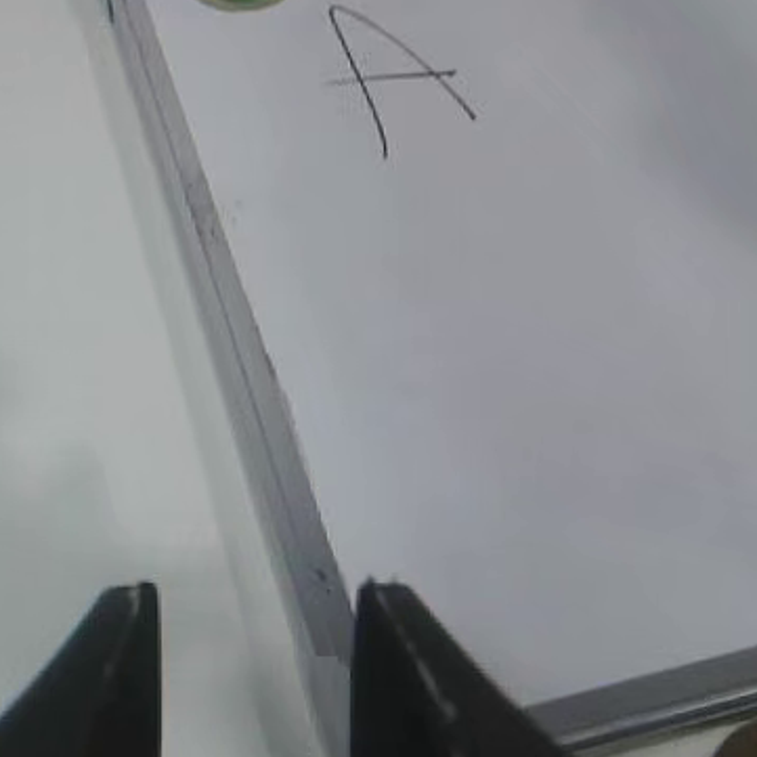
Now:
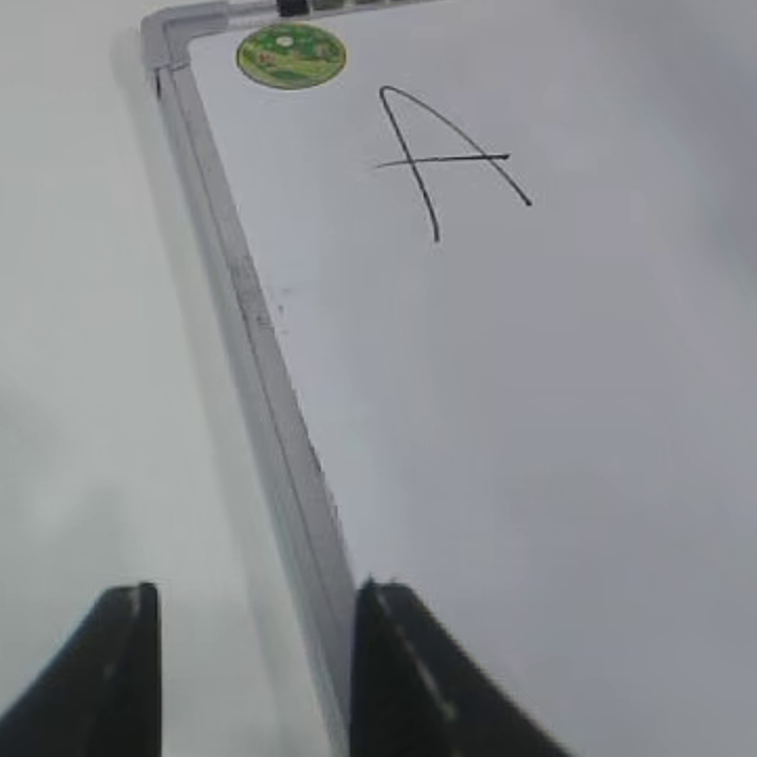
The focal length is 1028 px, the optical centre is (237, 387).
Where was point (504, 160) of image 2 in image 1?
[450, 76]
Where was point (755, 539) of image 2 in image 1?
[688, 430]
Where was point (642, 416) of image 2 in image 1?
[583, 319]
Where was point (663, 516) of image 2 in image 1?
[602, 412]
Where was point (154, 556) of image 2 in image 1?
[121, 467]
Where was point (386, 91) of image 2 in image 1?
[335, 11]
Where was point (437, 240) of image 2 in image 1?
[385, 154]
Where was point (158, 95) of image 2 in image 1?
[111, 20]
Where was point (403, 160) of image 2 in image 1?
[352, 78]
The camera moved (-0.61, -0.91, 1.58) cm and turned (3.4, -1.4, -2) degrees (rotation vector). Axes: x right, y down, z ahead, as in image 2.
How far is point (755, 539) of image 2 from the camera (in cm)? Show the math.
In image 1: (688, 430)
Lens distortion: small
Corrected for the turn = (688, 430) rotated by (-3.4, 1.4, 2) degrees = (718, 509)
Parallax in x = 718 - 755 = -37 px
Pixels from centre = 718 - 237 = 481 px
Depth = (focal length * move right - pixels from centre * move ahead) / parallax = (1028 * (-0.61) - 481 * 1.58) / (-37) = (-627.08 - 759.98) / (-37) = -1387.06 / (-37) = 37.5 cm
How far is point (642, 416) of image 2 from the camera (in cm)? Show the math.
In image 1: (583, 319)
Lens distortion: small
Corrected for the turn = (583, 319) rotated by (-3.4, 1.4, 2) degrees = (612, 392)
Parallax in x = 612 - 642 = -30 px
Pixels from centre = 612 - 237 = 375 px
Depth = (focal length * move right - pixels from centre * move ahead) / parallax = (1028 * (-0.61) - 375 * 1.58) / (-30) = (-627.08 - 592.5) / (-30) = -1219.58 / (-30) = 40.7 cm
